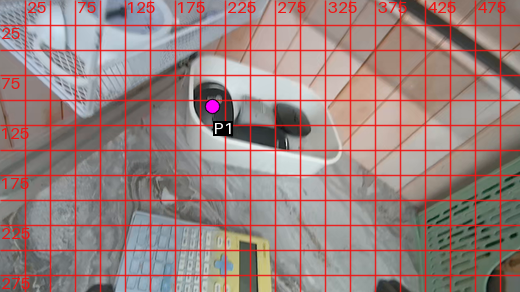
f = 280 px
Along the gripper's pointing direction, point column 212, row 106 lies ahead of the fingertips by 29.2 centimeters.
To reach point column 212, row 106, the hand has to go left.
